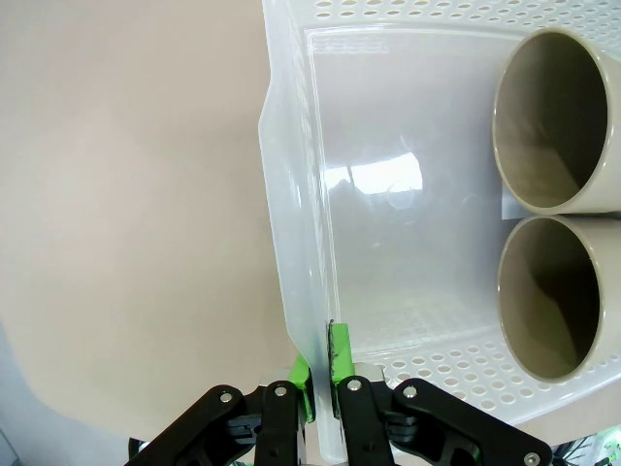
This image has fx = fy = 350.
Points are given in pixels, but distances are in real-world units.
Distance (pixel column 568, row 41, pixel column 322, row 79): 13.4 cm.
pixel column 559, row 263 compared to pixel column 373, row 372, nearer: Pixel column 373, row 372.
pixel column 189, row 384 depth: 28.1 cm.
